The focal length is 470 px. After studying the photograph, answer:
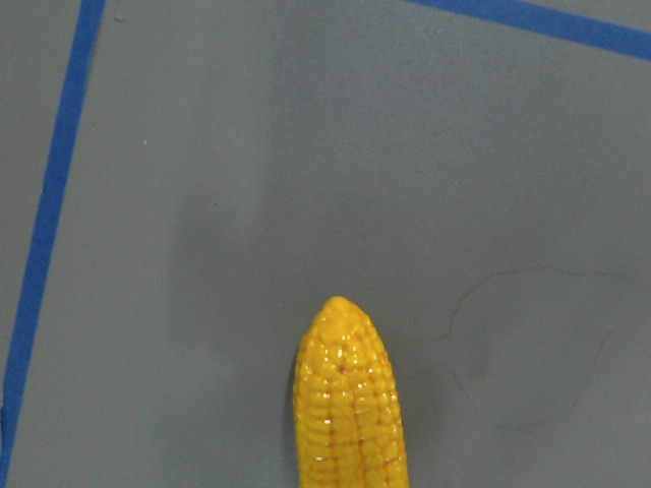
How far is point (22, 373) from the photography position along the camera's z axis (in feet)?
0.675

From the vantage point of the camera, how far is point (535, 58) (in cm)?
18.4

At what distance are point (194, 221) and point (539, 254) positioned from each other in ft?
0.468

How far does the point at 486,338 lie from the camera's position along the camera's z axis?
195mm

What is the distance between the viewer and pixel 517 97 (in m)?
0.186

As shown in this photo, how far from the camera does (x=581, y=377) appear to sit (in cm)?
19.5

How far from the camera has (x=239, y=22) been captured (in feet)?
0.617

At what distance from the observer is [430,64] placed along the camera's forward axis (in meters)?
0.186

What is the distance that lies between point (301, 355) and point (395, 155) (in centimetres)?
8.7

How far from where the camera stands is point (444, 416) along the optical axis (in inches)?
7.84

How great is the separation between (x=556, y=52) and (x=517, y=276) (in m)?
0.090

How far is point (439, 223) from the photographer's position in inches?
7.56

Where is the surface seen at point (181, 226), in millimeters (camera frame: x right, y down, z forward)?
(-60, -7, 197)

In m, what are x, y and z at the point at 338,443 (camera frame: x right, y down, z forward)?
(0.004, 0.070, 0.162)

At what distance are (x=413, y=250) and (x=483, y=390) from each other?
0.218 ft

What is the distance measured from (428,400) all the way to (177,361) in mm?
109

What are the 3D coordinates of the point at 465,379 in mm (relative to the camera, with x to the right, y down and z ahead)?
(59, 58, 197)

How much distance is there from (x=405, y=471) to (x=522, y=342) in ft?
0.234
